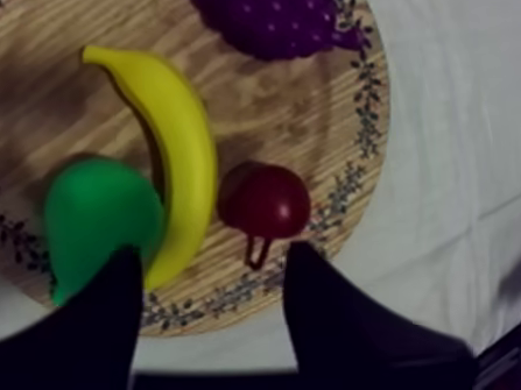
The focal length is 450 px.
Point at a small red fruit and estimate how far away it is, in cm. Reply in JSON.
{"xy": [265, 199], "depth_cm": 27.5}
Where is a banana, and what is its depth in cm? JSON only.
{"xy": [170, 174], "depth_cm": 26.4}
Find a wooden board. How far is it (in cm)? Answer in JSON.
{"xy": [37, 79], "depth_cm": 26.9}
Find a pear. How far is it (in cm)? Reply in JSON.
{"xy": [98, 219], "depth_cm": 23.4}
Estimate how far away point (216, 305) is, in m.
0.306
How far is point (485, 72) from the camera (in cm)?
36.9
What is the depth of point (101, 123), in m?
0.285
